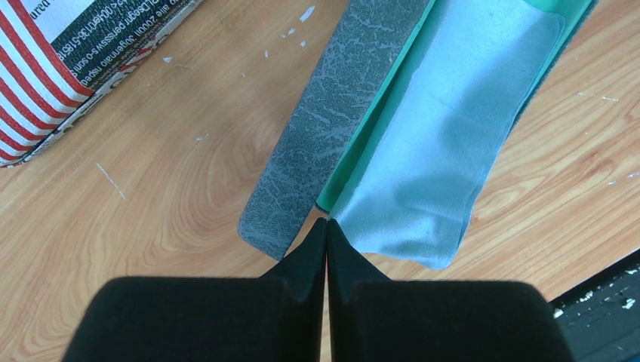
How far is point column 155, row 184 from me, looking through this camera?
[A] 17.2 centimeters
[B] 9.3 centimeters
A
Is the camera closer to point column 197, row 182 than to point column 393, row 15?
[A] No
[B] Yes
A
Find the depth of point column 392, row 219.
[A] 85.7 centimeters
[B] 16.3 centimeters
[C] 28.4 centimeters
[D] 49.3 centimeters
B
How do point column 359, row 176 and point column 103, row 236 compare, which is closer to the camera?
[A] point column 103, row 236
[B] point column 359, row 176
B
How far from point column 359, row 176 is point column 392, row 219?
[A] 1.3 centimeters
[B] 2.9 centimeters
B
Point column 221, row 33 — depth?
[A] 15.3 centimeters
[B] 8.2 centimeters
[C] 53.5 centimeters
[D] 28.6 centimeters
A
